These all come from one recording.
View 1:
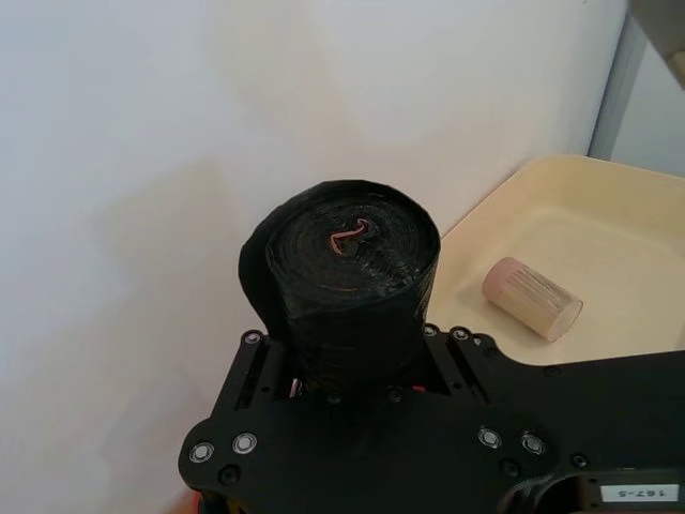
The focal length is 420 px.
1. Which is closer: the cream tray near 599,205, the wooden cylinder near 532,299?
the wooden cylinder
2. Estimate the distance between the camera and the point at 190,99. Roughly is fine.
182mm
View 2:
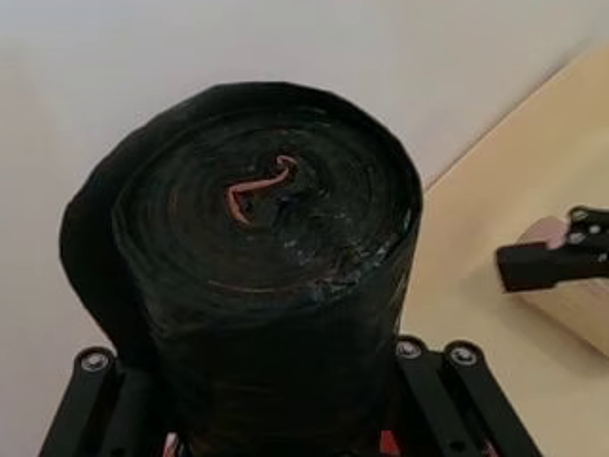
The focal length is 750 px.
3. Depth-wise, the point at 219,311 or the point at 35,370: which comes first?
the point at 219,311
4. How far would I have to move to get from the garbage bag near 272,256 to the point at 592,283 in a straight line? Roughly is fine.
331mm
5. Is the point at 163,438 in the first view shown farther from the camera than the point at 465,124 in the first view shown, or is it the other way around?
the point at 465,124 in the first view shown
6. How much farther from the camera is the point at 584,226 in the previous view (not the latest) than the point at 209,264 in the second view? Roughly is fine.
417mm
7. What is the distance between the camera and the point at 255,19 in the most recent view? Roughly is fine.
260mm
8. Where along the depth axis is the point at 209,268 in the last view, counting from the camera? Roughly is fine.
107mm
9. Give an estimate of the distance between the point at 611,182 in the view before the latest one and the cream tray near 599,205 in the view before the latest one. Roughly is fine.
31mm
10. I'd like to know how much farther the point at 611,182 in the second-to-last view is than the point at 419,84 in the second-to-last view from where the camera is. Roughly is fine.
205mm
